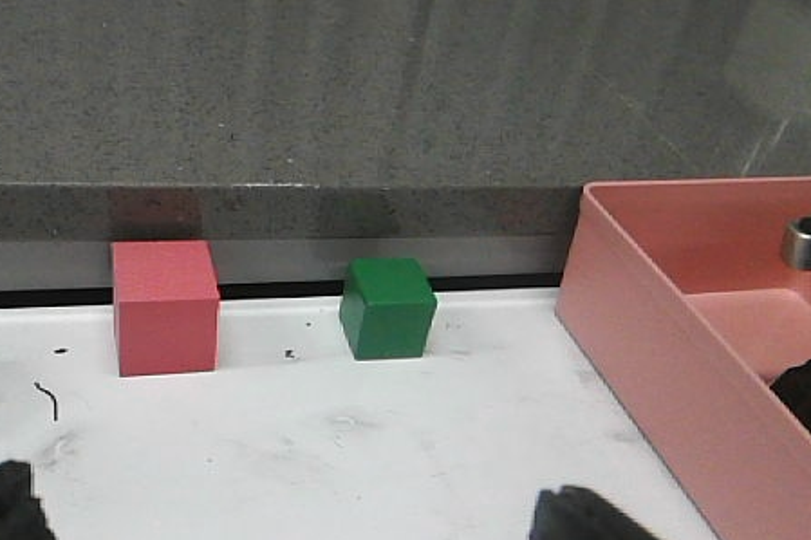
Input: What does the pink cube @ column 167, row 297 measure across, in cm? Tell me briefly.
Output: I'd say 6.2 cm.
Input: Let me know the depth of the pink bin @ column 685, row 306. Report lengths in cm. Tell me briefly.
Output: Approximately 51.2 cm.
